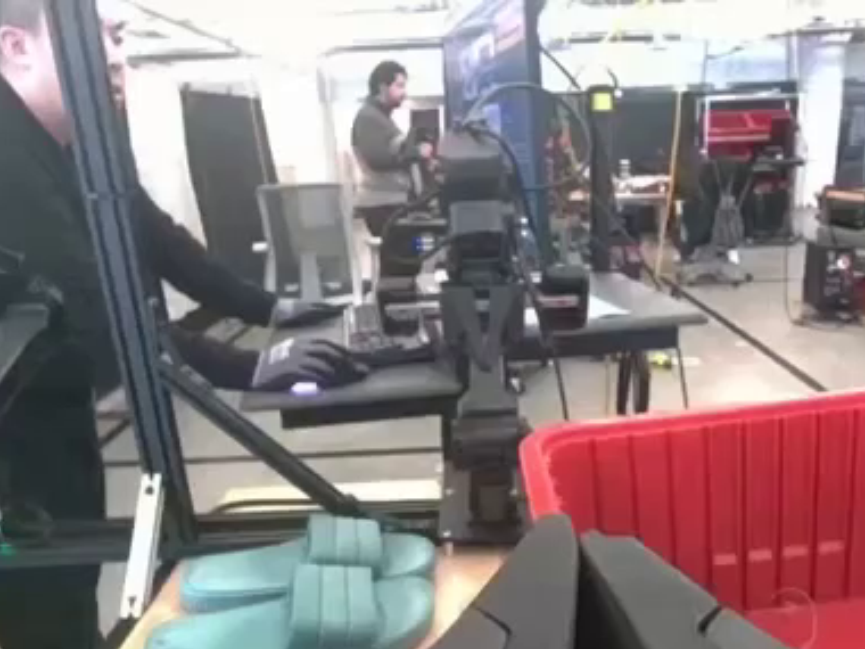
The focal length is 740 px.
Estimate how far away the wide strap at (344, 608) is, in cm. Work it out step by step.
Physical size ≈ 7.3 cm
Edges: (292, 610), (376, 607)
Apparent size = √((376 − 292)² + (610 − 607)²) = 84 px
Distance = focal length × physical size / apparent size = 740 × 7.3 / 84 = 64.3 cm
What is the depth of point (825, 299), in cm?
517.3
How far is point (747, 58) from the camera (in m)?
5.353
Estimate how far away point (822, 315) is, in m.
5.154
